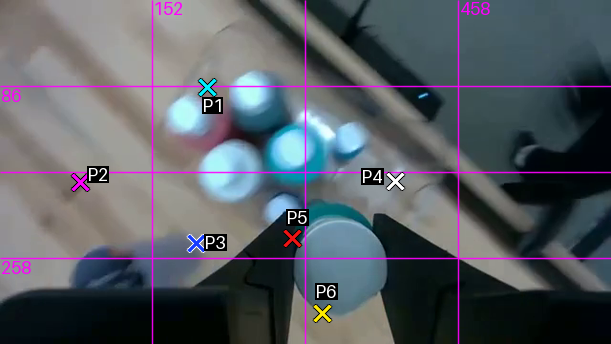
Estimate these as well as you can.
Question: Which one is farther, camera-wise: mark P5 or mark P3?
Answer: mark P3

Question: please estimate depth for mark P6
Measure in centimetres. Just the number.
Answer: 38.5

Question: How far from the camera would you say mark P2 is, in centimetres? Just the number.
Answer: 41.2

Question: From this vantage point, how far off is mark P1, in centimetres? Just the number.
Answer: 40.9

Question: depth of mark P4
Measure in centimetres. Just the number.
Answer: 38.9

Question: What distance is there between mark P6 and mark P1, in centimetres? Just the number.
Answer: 32.7

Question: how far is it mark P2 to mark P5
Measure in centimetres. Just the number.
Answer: 44.2

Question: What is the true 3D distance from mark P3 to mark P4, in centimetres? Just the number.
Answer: 26.6

